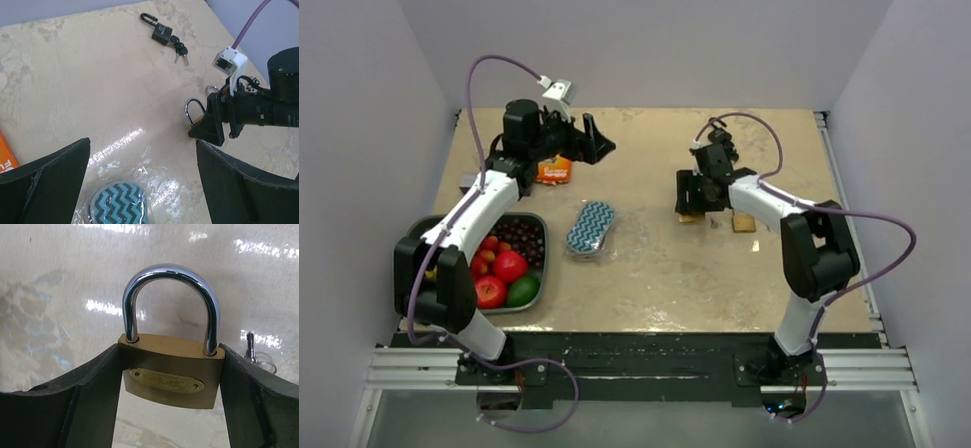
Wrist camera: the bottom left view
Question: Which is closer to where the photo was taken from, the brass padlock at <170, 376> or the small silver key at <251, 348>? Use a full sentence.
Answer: Comparing the brass padlock at <170, 376> with the small silver key at <251, 348>, the nearer to the camera is the brass padlock.

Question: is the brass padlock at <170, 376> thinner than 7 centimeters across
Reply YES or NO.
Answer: YES

